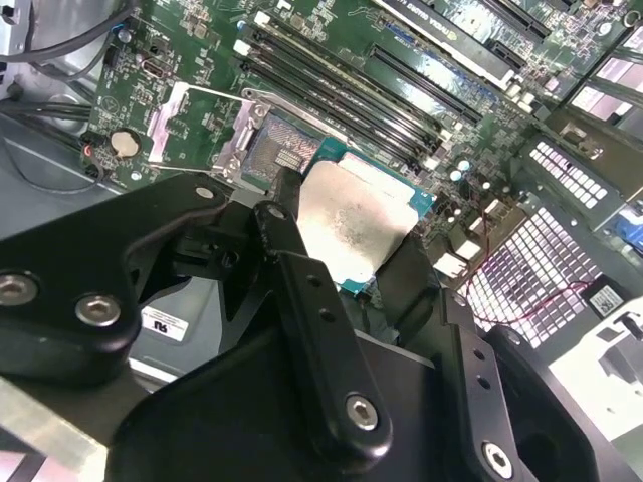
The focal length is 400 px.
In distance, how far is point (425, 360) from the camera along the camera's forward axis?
0.309ft

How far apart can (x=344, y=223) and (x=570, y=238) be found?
0.174 metres

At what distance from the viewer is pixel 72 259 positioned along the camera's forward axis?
0.218 ft

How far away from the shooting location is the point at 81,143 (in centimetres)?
28.6

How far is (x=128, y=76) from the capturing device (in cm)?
27.6

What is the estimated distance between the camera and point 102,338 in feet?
0.187

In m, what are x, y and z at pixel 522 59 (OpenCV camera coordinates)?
(0.130, -0.115, 0.253)

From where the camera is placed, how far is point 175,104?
9.47 inches

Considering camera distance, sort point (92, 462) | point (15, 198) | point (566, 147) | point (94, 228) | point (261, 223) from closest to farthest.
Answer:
point (92, 462) < point (94, 228) < point (261, 223) < point (566, 147) < point (15, 198)

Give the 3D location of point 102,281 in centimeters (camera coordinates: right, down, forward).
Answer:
(-3.6, 0.7, 6.6)

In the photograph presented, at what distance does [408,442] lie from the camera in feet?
0.228

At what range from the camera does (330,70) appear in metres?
0.267

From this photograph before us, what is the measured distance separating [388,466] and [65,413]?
0.159 feet

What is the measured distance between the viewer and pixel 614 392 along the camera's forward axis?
458 millimetres

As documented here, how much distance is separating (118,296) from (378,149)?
0.256 m

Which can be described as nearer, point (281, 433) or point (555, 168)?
point (281, 433)

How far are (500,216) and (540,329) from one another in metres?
0.108

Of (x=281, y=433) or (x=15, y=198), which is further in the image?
(x=15, y=198)

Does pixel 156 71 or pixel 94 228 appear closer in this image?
pixel 94 228

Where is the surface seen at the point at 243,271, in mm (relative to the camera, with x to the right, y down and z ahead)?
(-20, 8, 103)

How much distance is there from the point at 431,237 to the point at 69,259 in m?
0.302

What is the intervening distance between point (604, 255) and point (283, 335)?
0.209 metres

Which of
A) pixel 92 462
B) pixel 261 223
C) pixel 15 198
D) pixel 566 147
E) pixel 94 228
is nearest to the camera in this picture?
pixel 92 462
